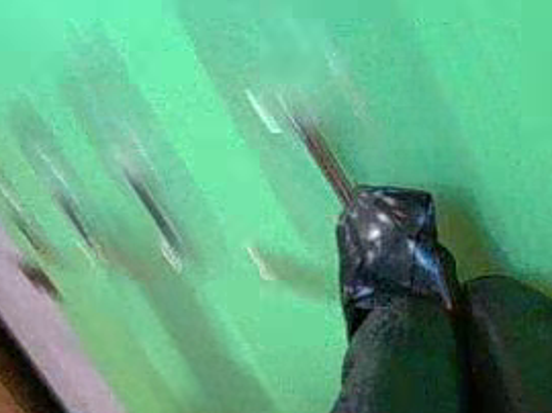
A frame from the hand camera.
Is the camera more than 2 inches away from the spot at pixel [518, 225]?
yes
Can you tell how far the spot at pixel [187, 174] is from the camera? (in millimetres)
177 millimetres
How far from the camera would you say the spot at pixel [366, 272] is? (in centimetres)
10.5 centimetres
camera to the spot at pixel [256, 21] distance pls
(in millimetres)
118 millimetres
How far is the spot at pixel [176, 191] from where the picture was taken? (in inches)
7.4 inches
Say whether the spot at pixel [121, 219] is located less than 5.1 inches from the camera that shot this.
no
